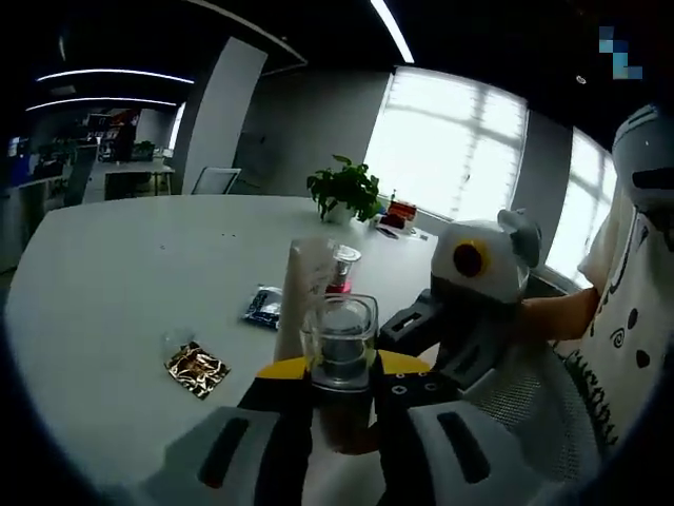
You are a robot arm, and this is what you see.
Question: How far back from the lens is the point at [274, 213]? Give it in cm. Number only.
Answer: 96.5

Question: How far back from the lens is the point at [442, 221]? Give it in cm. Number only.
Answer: 220.1

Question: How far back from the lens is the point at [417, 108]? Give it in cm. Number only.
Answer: 207.6

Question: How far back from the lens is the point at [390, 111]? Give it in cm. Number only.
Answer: 222.9

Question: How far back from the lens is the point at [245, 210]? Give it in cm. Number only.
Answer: 88.8

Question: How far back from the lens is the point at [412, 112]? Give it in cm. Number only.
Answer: 211.7

